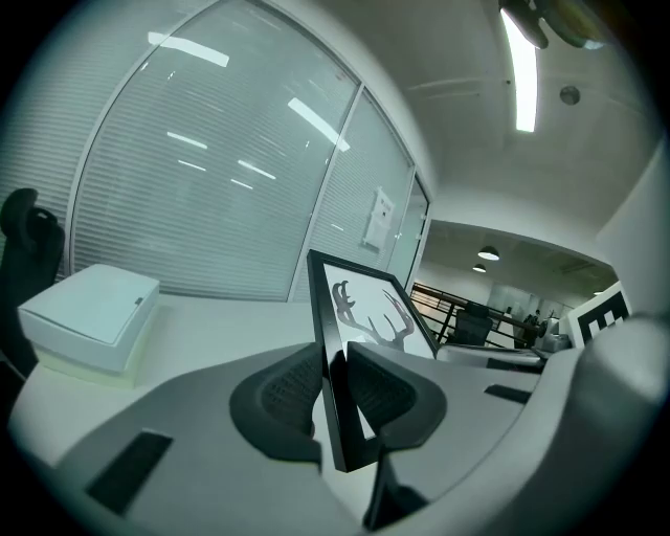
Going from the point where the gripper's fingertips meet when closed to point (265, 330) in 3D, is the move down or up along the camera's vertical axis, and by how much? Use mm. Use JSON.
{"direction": "down", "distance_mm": 193}

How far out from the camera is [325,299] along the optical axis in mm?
140

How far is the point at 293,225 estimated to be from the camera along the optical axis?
0.846 meters

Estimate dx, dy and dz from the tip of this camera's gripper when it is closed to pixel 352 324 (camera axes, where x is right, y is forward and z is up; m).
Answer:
(0.008, 0.027, 0.003)

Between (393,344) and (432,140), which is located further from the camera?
(432,140)

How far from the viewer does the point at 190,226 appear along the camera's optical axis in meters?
0.513

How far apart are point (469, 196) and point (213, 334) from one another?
3477mm

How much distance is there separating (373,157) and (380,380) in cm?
146.3

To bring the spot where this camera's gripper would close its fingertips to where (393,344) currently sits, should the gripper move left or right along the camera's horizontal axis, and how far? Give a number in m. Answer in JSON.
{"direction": "right", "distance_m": 0.048}

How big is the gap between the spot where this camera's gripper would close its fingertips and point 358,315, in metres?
0.039

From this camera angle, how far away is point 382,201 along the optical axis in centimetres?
136.2

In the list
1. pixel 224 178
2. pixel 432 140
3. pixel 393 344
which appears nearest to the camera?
pixel 393 344

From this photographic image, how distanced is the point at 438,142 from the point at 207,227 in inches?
134.09

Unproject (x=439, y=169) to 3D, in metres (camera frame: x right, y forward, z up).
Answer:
(1.890, 2.285, 1.780)

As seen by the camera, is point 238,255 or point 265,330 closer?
point 265,330

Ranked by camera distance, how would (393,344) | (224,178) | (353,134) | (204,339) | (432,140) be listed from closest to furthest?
(393,344), (204,339), (224,178), (353,134), (432,140)

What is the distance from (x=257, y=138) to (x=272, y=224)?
0.428 m

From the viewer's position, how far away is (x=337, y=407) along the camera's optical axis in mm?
86

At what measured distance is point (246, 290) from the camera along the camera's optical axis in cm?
76.0

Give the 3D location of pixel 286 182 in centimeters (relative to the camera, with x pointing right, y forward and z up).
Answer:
(-24.7, 74.3, 43.8)

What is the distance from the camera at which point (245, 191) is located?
24.70 inches

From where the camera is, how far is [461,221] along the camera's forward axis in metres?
2.164

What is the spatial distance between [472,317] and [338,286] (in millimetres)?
2578

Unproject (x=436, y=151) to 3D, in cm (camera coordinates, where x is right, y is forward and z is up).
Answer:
(170.4, 203.6, 195.4)

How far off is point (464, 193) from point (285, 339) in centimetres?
329.8

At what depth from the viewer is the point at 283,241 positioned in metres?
0.830

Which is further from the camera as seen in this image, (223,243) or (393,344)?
(223,243)
